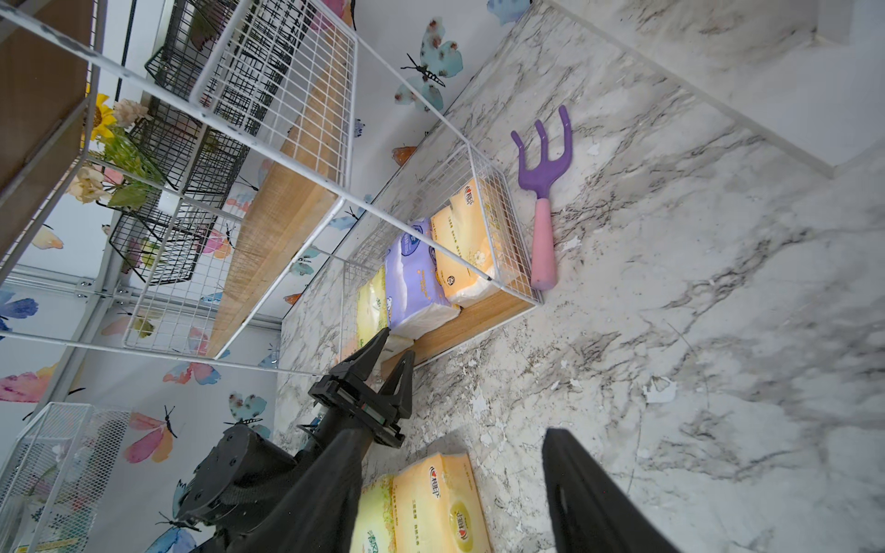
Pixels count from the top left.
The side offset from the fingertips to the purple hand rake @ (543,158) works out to 4.8in right.
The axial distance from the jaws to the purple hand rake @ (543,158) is 14.0in.
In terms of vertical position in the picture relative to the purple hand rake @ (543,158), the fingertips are further down.
